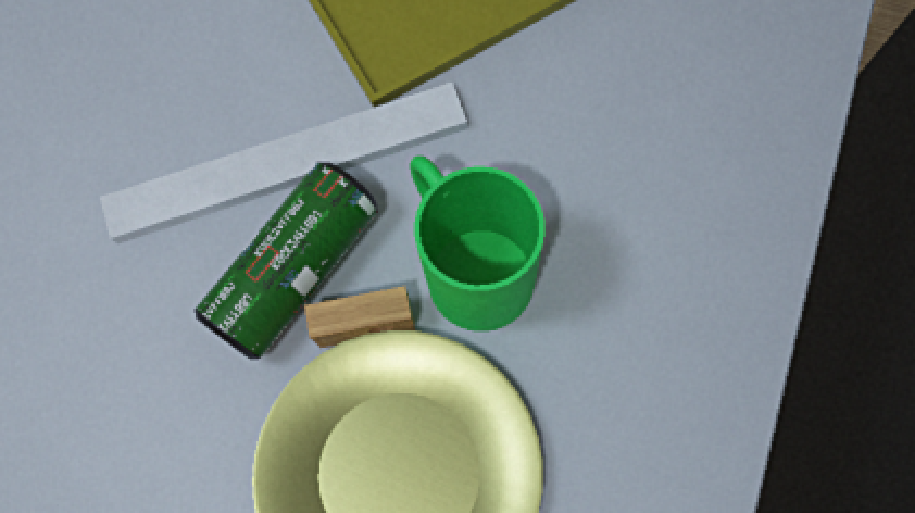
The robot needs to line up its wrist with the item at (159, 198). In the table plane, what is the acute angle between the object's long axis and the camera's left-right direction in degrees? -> 19
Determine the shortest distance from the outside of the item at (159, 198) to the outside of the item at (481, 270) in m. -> 0.050
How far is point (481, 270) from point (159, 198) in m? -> 0.232
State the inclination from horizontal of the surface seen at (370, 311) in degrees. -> 1
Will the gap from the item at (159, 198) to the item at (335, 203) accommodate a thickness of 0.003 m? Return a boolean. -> true
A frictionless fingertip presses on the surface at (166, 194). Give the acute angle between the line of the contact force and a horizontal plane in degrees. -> 90
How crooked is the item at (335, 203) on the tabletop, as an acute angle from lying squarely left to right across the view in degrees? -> 53
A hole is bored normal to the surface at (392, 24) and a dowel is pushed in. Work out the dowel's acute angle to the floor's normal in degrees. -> 0
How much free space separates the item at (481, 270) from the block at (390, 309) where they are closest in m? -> 0.014
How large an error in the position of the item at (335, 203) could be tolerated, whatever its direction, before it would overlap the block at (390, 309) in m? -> 0.005
